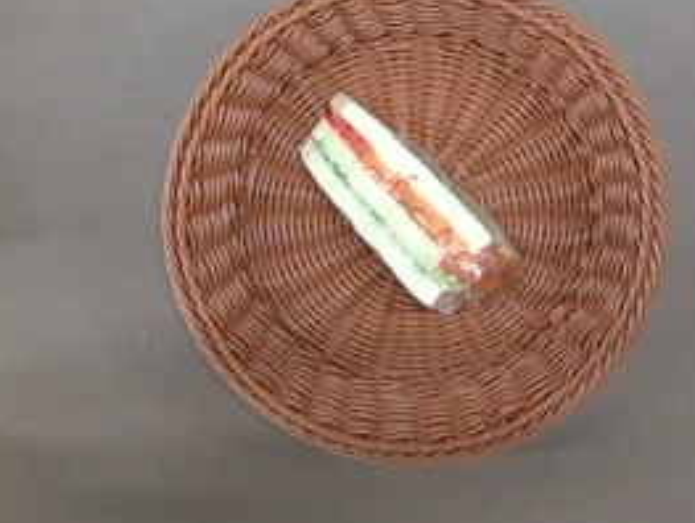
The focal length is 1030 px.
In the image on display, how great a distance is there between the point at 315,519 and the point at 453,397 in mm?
126

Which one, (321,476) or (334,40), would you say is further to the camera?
(321,476)

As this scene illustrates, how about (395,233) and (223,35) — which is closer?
(395,233)

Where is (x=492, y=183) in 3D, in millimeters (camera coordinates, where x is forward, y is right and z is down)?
(603, 86, -46)

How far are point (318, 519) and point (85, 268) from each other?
8.43 inches

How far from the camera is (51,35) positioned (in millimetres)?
614

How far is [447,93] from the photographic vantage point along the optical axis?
597mm

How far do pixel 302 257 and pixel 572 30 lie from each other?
203 millimetres

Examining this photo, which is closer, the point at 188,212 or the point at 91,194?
the point at 188,212

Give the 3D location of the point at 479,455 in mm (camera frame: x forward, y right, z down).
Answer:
(593, 77, 113)

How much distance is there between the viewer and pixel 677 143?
0.61m

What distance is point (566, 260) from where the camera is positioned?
60.0 cm

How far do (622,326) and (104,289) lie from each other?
0.31 metres

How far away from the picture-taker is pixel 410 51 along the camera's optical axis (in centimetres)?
59.1

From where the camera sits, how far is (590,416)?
641 mm

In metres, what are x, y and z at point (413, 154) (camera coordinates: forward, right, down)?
(0.582, 0.038, -0.061)

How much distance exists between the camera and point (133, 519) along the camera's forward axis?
660 mm

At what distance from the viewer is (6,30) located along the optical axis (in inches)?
24.16

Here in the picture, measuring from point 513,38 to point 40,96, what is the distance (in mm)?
281

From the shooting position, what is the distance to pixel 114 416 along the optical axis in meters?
0.65

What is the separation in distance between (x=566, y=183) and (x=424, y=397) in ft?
0.50
